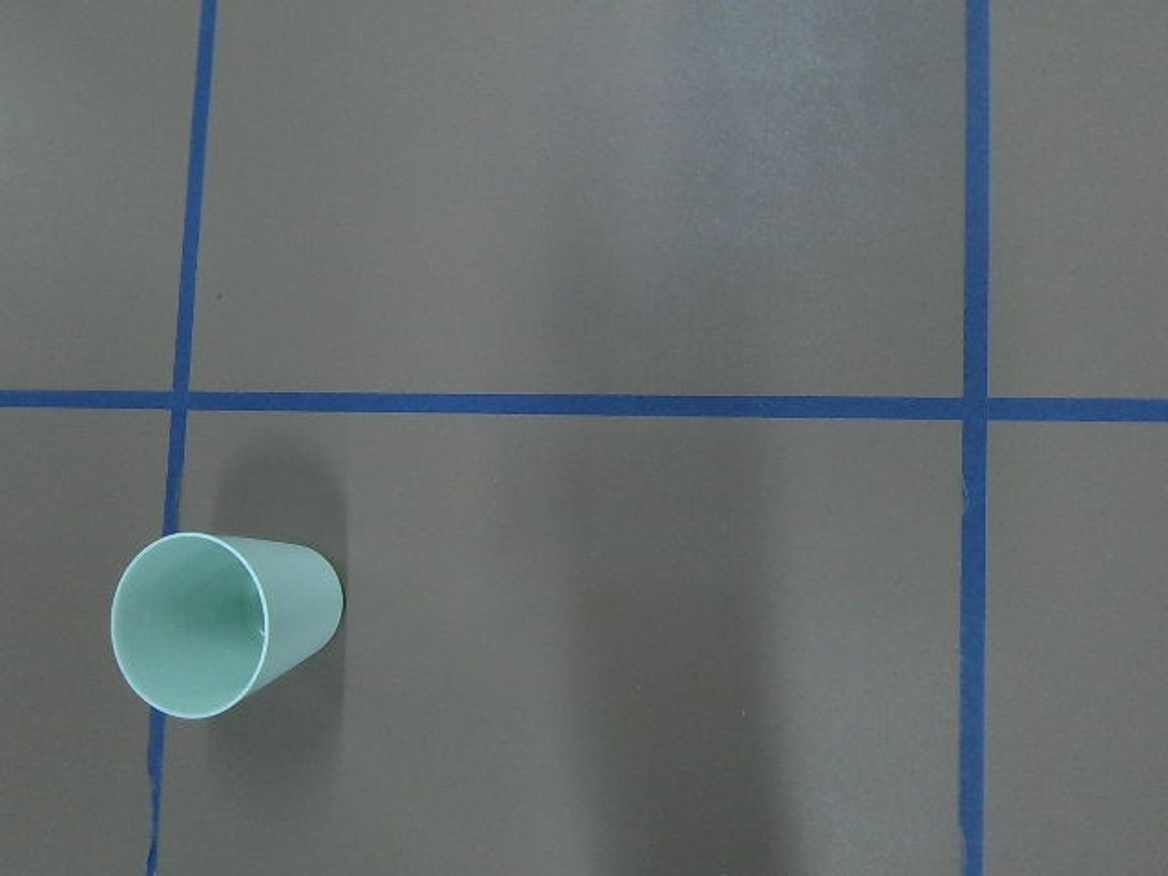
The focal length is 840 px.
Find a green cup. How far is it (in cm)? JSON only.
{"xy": [216, 612], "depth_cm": 42.3}
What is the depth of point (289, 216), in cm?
45.4
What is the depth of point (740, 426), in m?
0.398
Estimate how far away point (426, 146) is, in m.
0.439
